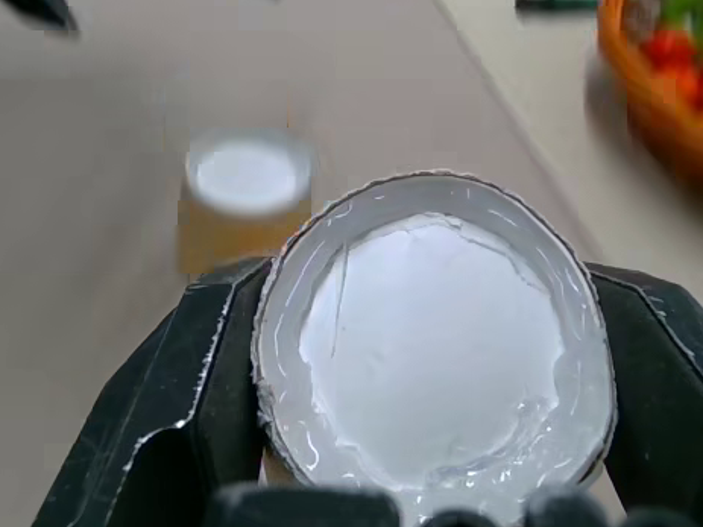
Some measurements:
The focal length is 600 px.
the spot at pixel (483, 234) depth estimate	8.8 cm.
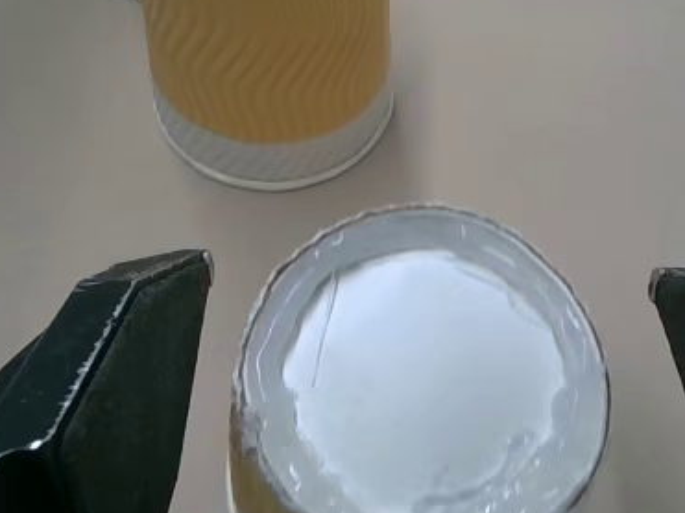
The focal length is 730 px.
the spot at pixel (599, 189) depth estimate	20.1 cm.
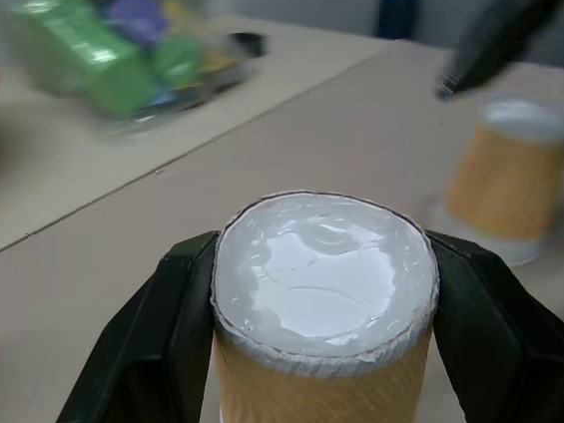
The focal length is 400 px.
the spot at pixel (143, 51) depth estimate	37.0 cm.
